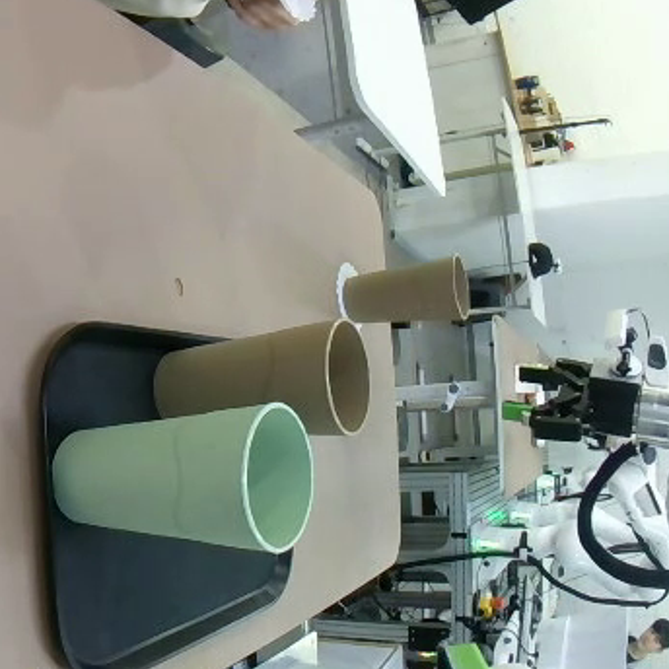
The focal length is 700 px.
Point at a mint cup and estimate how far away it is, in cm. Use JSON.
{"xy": [220, 479], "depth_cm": 37.8}
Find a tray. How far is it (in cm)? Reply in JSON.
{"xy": [135, 598], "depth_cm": 52.9}
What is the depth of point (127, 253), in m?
0.55
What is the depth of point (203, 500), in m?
0.39
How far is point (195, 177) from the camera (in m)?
0.64
